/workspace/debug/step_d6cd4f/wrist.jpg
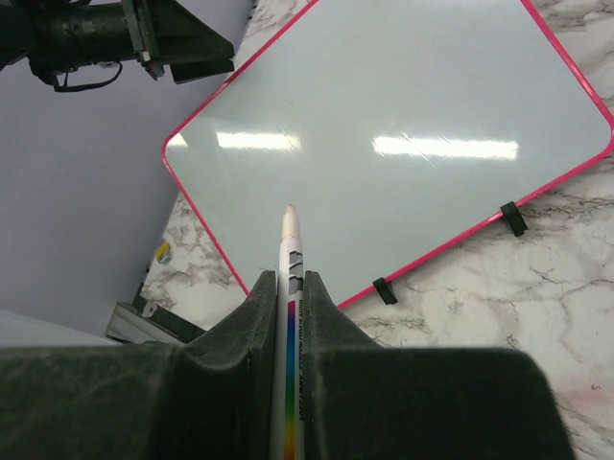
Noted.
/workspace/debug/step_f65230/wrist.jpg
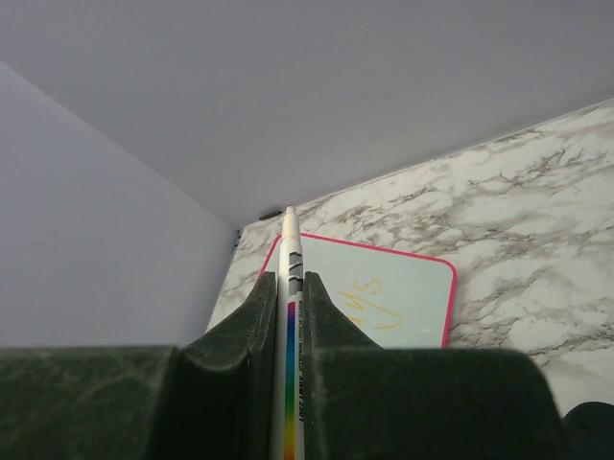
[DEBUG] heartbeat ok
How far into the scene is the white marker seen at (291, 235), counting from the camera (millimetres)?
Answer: 163
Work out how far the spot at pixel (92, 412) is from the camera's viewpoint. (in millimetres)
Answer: 32
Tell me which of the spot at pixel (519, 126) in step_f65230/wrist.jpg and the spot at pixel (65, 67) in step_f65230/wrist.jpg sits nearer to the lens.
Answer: spot at pixel (519, 126) in step_f65230/wrist.jpg
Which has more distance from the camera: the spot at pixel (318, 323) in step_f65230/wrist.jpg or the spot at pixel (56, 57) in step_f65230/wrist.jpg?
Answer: spot at pixel (56, 57) in step_f65230/wrist.jpg
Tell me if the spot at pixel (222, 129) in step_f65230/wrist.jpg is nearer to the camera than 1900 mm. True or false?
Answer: true
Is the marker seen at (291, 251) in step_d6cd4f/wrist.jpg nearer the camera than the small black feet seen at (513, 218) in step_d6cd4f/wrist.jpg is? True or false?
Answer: true
